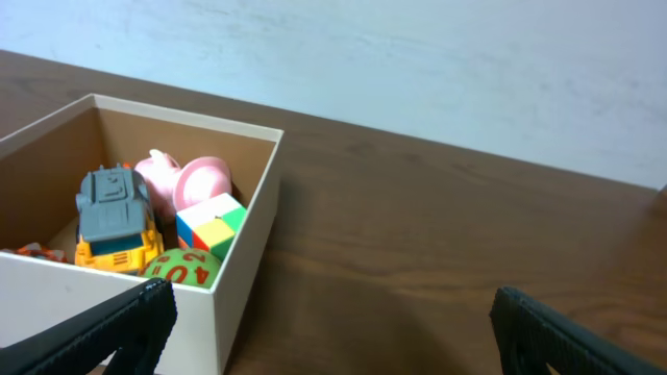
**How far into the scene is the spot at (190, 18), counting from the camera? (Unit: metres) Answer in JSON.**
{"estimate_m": 0.510}

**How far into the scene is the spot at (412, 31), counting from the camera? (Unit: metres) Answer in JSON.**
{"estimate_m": 0.475}

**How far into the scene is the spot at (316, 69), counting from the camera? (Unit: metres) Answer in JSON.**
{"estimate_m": 0.528}

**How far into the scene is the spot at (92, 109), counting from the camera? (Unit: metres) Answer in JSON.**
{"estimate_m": 0.301}

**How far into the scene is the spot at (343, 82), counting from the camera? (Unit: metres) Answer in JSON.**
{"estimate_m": 0.535}

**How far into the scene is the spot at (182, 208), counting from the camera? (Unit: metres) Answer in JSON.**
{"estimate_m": 0.288}

